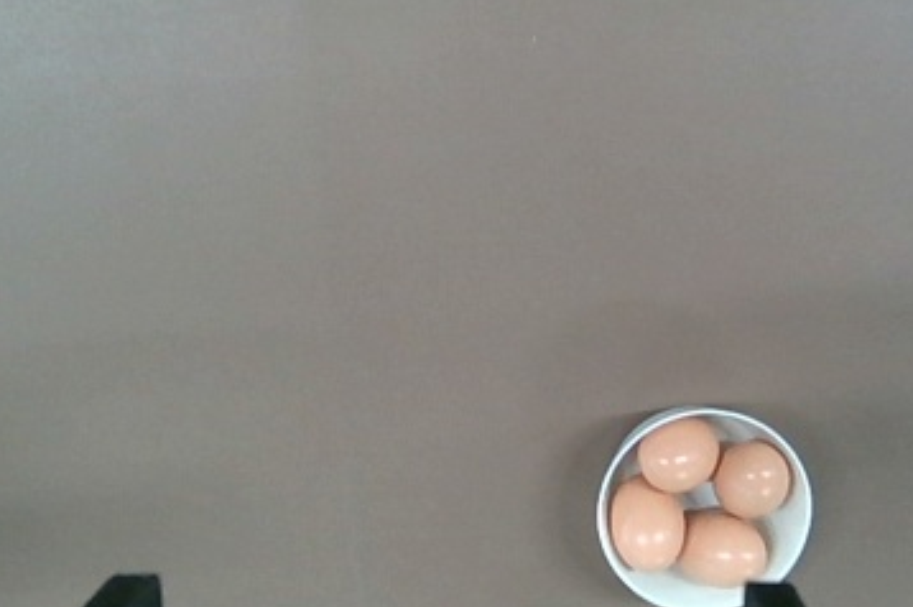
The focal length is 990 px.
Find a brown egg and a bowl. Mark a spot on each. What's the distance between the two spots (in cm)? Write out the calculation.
Brown egg: pixel (682, 450), depth ≈ 53.8 cm
Bowl: pixel (784, 531), depth ≈ 55.7 cm
Offset across the image ≈ 7.9 cm
Depth offset = 55.7 - 53.8 = 1.9 cm
Total distance = √(offset across the image² + depth offset²) = √(7.9² + 1.9²) = 8.1 cm
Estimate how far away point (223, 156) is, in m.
0.556
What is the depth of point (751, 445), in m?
0.558
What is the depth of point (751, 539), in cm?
54.8
